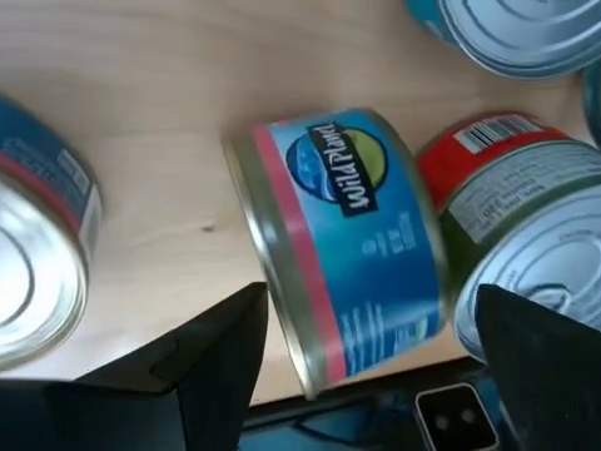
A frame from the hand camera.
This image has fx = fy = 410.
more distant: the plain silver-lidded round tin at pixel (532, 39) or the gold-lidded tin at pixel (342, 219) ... the plain silver-lidded round tin
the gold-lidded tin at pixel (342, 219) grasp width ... 44 millimeters
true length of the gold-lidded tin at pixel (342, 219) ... 68 millimeters
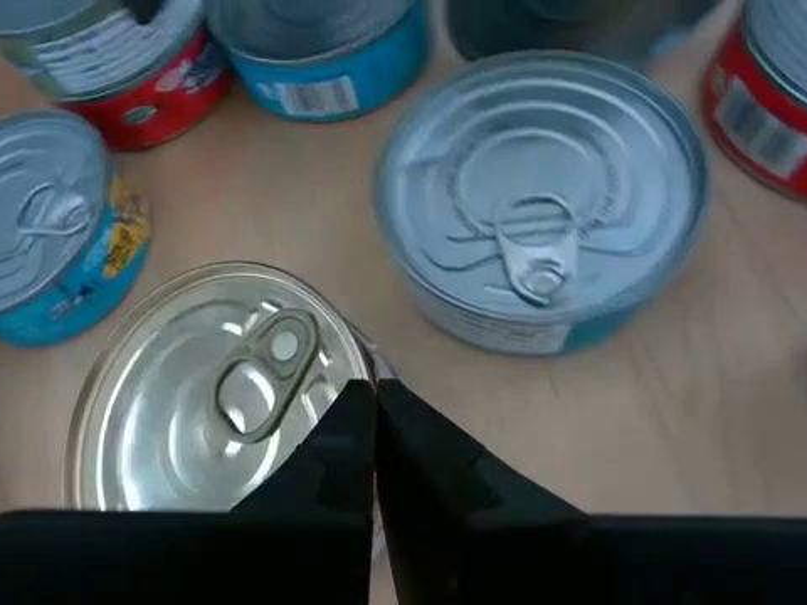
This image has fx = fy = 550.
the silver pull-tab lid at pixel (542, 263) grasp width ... 19 millimeters
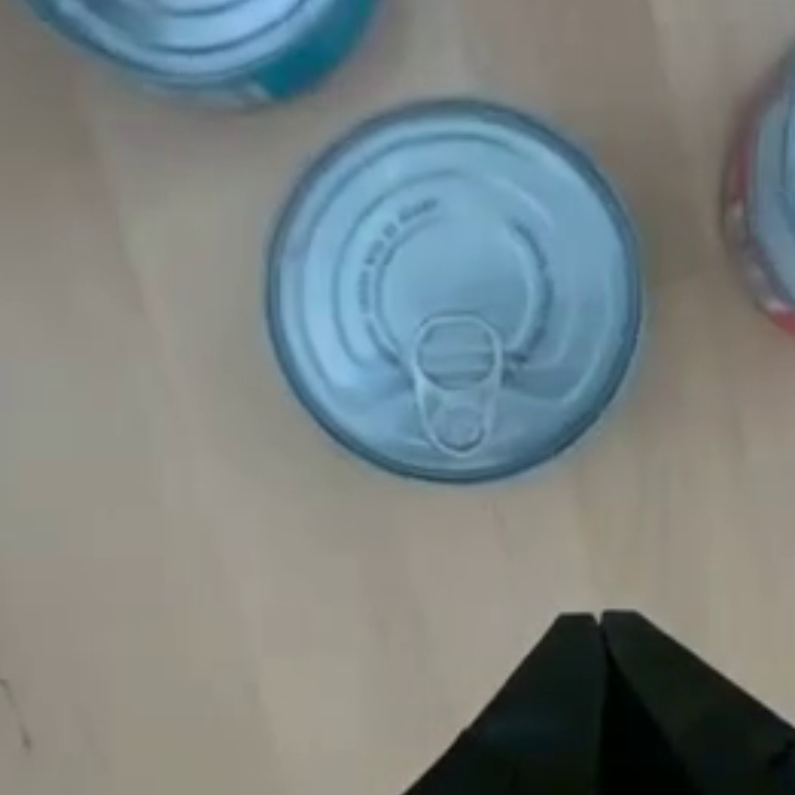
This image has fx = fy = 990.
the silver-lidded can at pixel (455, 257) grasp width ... 85 millimeters
